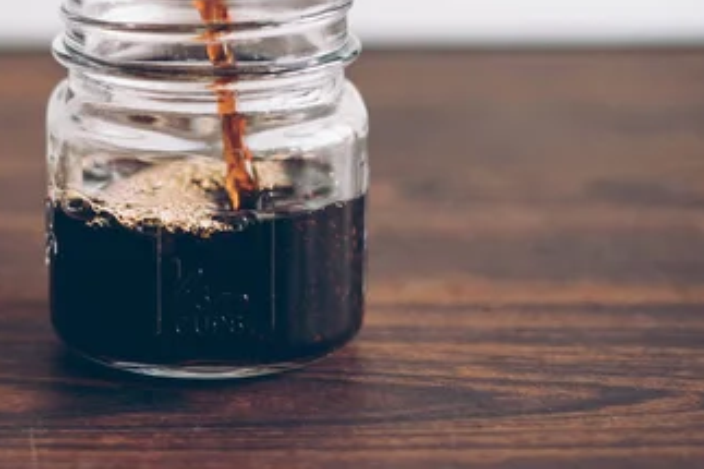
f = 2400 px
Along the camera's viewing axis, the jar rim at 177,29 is 0.501 m out.
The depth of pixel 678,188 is 0.638 m.
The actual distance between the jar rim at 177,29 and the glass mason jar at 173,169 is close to 0.032 m.
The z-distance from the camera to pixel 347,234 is 0.513 m.
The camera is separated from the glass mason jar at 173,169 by 0.513 m.
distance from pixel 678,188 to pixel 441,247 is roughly 0.082 m
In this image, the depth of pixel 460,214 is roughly 0.619 m.
